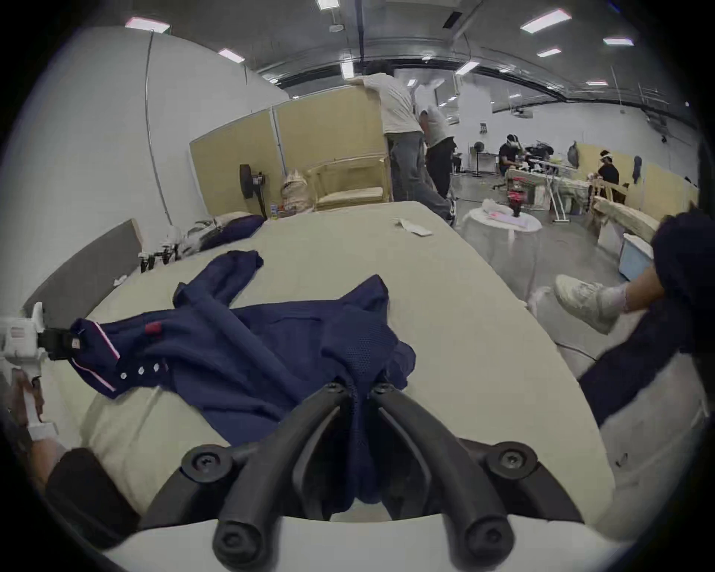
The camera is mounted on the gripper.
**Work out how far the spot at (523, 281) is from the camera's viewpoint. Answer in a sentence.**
Relative to the camera, the spot at (523, 281) sits at a depth of 76.0 cm.

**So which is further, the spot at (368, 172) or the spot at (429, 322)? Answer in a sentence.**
Of the spot at (368, 172) and the spot at (429, 322), the more distant from the viewpoint is the spot at (368, 172).

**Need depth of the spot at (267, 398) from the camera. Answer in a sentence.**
The spot at (267, 398) sits 19.2 cm from the camera.

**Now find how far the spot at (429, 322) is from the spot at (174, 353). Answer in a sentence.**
distance from the spot at (174, 353) to the spot at (429, 322) is roughly 35.0 cm

